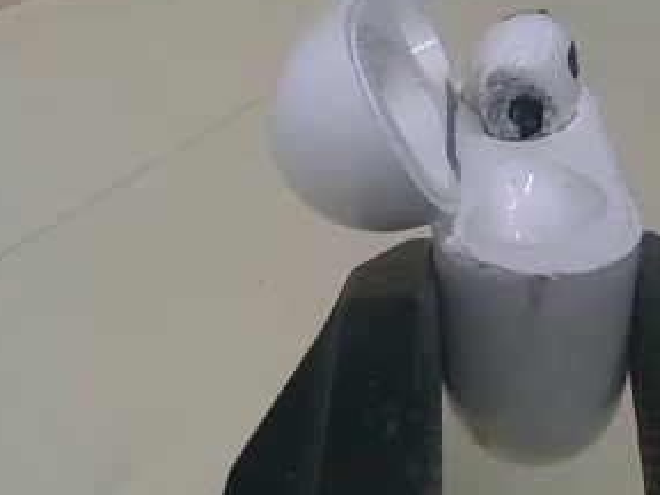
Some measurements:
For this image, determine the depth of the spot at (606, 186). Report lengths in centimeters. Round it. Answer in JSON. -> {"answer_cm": 8}
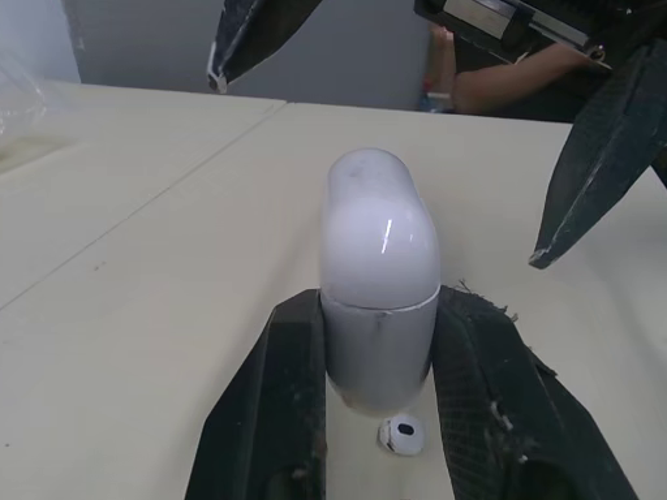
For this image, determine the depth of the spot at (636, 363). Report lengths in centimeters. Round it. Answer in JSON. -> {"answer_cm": 24}
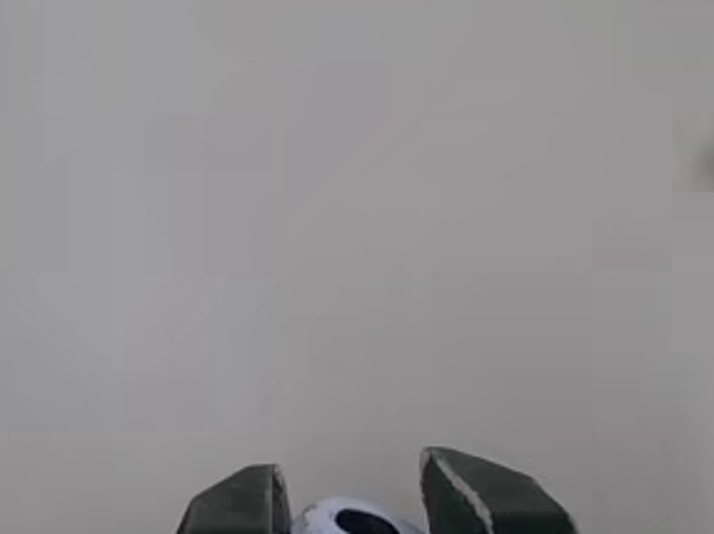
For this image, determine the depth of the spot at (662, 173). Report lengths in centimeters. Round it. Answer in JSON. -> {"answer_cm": 12}
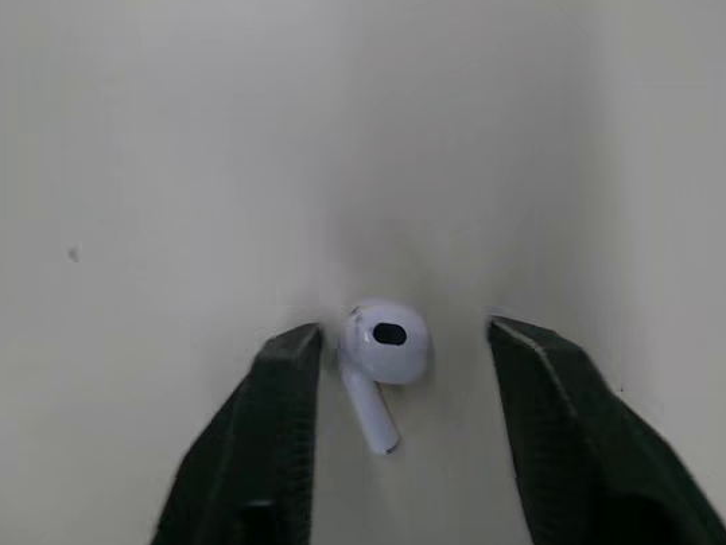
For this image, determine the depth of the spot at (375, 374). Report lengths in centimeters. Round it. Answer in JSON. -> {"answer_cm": 10}
